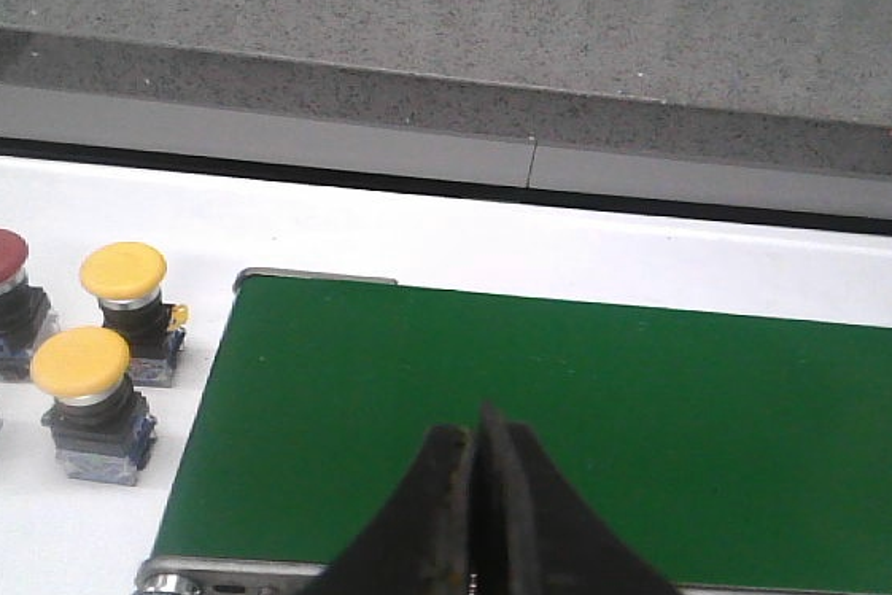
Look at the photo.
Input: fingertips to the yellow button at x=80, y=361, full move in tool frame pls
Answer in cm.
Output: Go 16 cm to the left, 7 cm down and 21 cm forward.
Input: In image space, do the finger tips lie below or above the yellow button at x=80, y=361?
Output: The finger tips appear below the yellow button at x=80, y=361 in the picture.
